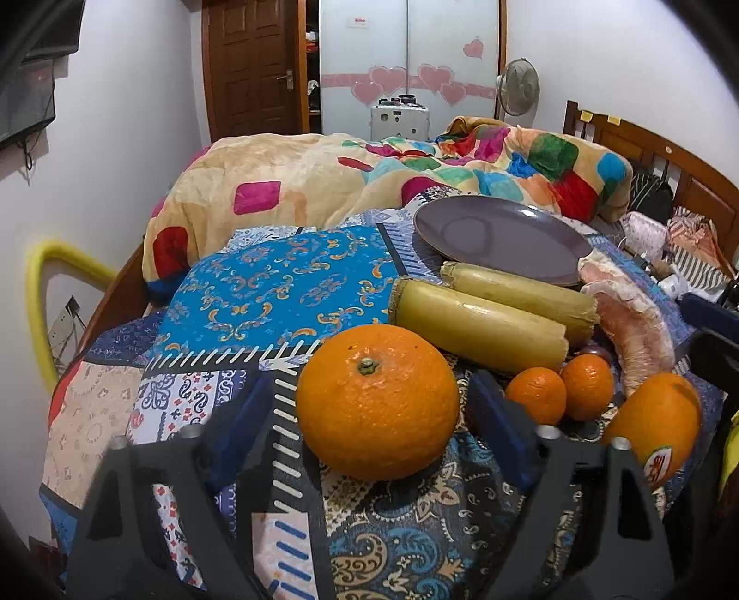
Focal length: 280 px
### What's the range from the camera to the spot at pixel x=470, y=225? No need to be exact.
29 cm

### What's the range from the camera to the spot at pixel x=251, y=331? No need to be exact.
18 cm

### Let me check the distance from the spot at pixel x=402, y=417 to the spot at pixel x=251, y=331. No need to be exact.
14 cm

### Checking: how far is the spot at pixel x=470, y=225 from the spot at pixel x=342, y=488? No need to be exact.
27 cm

